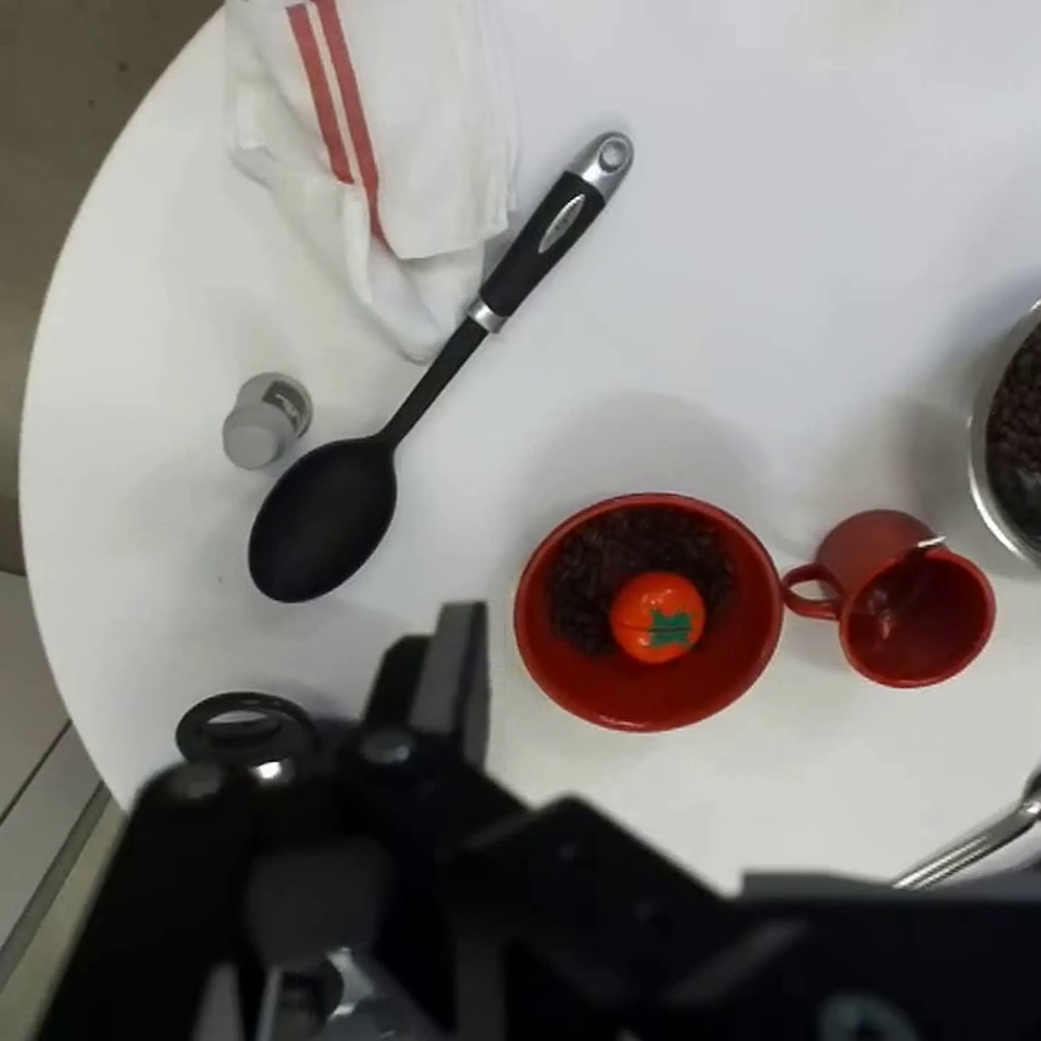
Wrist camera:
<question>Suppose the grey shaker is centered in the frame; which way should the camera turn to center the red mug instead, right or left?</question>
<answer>Right</answer>
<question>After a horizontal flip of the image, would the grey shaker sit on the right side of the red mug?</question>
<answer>Yes</answer>
